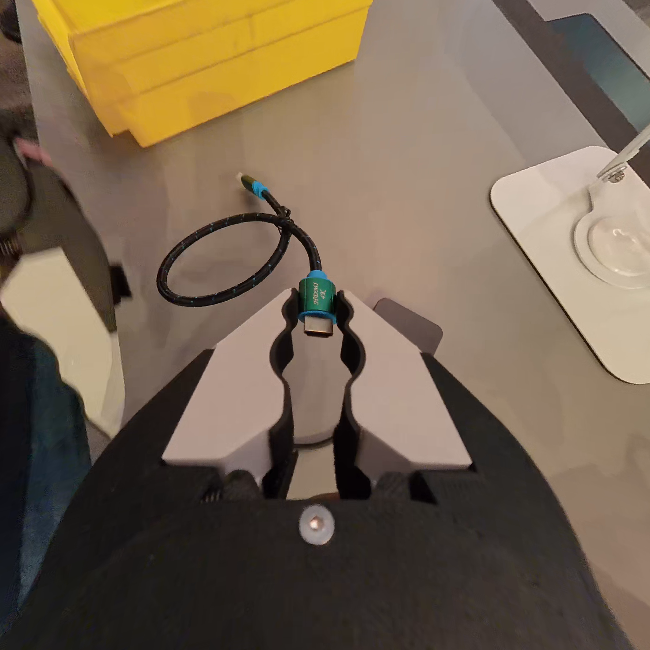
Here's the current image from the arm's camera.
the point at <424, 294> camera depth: 10.7 inches
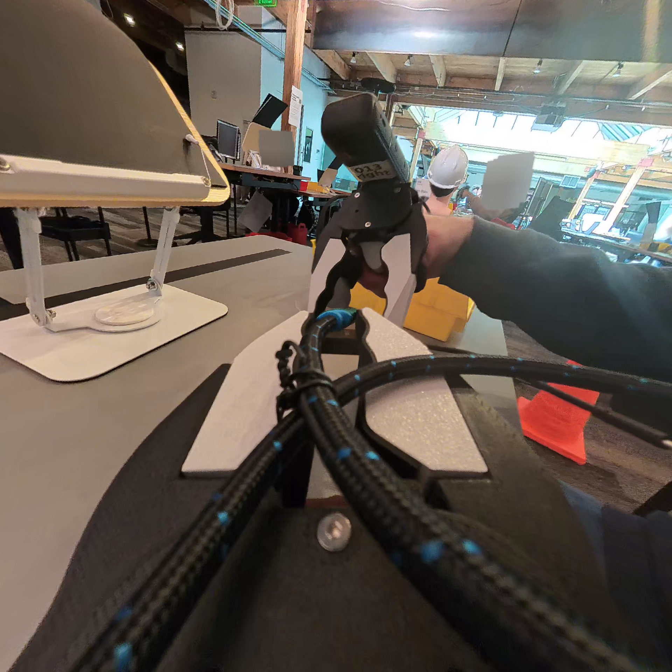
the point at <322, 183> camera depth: 144.7 inches
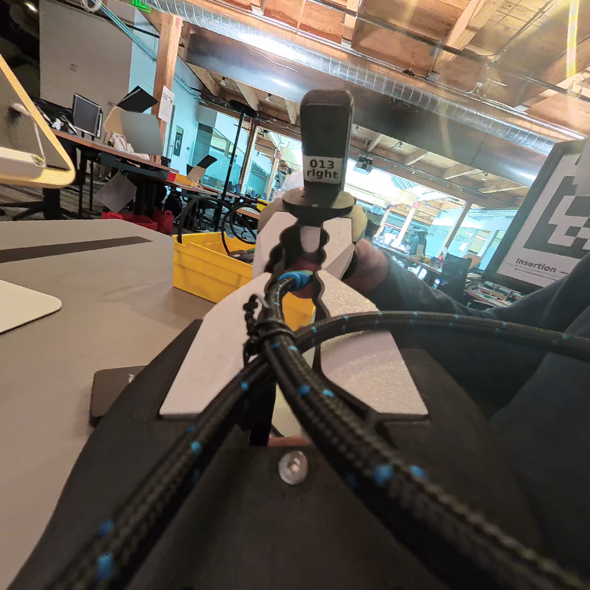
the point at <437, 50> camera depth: 118.1 inches
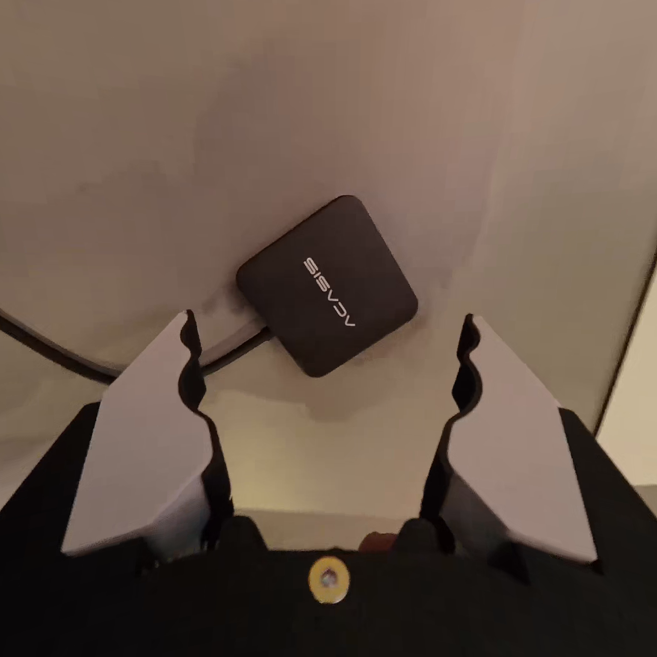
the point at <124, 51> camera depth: 5.0 inches
